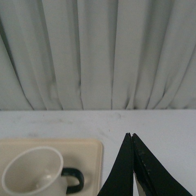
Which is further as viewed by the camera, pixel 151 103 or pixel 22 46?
pixel 151 103

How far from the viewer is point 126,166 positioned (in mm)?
70

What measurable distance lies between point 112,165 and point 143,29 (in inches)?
15.74

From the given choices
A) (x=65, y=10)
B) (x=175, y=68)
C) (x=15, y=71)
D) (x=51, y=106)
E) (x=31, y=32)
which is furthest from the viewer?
(x=51, y=106)

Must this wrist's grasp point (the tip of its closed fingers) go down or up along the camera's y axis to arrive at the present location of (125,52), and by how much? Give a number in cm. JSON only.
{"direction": "up", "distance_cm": 14.7}

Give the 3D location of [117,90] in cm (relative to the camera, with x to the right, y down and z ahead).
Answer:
(6.3, -2.4, 51.9)

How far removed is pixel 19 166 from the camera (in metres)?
0.306

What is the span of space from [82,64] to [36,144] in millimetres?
256

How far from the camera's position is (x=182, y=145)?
0.425 meters

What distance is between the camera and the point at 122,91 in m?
0.521

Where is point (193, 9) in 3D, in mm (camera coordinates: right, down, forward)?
(226, -209, 367)

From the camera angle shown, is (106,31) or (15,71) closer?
(106,31)

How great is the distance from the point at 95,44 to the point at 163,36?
0.186m

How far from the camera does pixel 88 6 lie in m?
0.380

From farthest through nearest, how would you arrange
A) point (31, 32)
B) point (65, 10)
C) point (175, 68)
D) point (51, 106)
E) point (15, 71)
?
point (51, 106) → point (15, 71) → point (175, 68) → point (31, 32) → point (65, 10)

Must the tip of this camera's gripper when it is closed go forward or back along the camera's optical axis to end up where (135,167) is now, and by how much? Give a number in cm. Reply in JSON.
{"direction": "back", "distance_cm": 1.7}

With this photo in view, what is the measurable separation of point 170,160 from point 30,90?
466 mm

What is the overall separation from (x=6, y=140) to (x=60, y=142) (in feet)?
0.502

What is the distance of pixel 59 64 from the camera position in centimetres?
46.7

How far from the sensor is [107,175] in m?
0.070

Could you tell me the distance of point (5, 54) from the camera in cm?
47.5

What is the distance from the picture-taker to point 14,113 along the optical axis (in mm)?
598

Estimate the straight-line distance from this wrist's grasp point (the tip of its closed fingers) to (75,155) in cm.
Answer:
34.6

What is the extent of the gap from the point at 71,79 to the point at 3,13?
0.751 ft

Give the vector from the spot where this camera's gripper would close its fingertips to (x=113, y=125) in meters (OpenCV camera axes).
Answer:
(0.033, 0.062, 0.413)

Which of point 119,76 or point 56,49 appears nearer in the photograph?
point 56,49

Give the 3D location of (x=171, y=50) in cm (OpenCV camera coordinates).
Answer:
(20.2, -12.9, 43.0)
